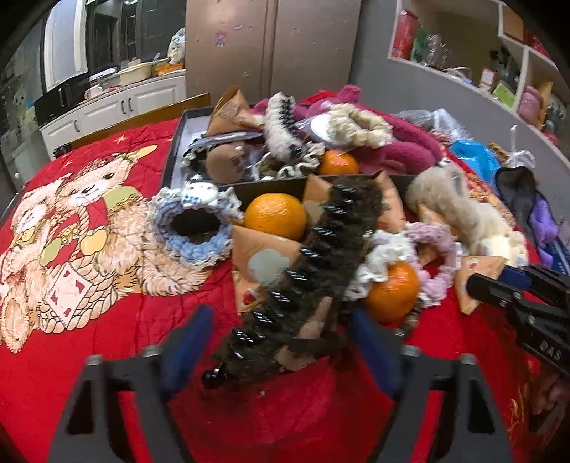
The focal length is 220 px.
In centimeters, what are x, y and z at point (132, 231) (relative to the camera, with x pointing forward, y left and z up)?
(15.2, 12.4, 1.2)

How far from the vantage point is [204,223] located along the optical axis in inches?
5.66

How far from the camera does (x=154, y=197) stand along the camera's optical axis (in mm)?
117

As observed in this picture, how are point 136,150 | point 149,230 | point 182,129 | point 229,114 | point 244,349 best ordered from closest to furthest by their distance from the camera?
1. point 244,349
2. point 149,230
3. point 229,114
4. point 182,129
5. point 136,150

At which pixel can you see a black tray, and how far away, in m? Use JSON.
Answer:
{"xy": [178, 142], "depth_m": 0.202}

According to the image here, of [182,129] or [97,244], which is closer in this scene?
[97,244]

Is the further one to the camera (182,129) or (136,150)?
(136,150)

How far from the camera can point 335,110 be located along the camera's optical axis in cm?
18.5

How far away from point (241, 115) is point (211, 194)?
0.374 feet

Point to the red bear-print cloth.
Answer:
(89,221)

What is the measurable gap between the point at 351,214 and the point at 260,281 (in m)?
0.06

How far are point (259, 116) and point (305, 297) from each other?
24.0 centimetres

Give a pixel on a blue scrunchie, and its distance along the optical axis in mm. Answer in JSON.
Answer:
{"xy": [192, 228], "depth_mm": 143}

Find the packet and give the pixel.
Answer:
(478,268)

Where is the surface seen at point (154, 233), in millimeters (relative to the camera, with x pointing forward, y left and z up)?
(129, 84, 8)

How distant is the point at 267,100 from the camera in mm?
253

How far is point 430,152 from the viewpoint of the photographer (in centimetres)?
21.8

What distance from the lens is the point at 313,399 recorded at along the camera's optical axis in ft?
0.30

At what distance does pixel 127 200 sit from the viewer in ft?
0.58

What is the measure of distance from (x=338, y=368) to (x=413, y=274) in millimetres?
69

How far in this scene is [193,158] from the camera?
0.617ft
